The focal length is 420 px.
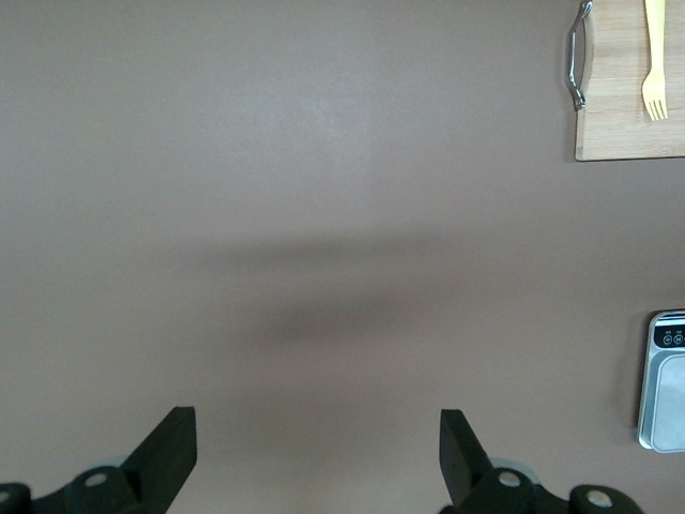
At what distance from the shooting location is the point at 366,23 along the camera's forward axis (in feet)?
1.502

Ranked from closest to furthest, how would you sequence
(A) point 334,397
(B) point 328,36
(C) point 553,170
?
(B) point 328,36
(C) point 553,170
(A) point 334,397

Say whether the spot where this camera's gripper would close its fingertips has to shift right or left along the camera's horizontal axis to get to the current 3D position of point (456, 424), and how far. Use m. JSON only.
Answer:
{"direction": "right", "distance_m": 0.046}

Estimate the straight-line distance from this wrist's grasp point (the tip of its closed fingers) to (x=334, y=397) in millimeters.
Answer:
411

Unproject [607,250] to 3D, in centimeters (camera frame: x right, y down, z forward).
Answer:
(33.8, -1.5, 53.2)

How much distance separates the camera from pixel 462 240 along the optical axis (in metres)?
0.518

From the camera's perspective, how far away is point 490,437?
1.916 feet

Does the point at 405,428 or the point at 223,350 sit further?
the point at 405,428

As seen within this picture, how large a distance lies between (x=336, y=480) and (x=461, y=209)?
41.3 cm

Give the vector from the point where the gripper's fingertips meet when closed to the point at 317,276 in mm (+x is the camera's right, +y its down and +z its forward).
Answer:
(-25, -43, 354)

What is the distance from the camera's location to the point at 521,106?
48.7 cm

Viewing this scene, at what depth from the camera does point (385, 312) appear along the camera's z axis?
534mm

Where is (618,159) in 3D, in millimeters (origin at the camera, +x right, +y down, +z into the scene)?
(332, -125, 501)

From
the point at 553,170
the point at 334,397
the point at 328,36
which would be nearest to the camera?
the point at 328,36

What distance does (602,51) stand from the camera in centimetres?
47.3

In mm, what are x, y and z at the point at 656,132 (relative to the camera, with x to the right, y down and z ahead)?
(373, -155, 493)

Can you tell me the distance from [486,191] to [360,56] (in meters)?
0.217

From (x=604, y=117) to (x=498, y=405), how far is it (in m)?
0.392

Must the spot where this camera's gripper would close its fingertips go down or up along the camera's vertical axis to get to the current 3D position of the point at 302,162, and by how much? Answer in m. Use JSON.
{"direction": "up", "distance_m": 0.179}

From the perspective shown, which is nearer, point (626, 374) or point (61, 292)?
point (61, 292)

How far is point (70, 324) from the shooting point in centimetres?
51.5

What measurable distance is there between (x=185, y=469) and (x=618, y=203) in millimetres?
568

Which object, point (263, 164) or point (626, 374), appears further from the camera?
point (626, 374)

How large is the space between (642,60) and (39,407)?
857mm

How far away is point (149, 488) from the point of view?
0.116 meters

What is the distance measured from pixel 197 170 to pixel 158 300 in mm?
168

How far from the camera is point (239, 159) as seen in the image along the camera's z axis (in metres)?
0.482
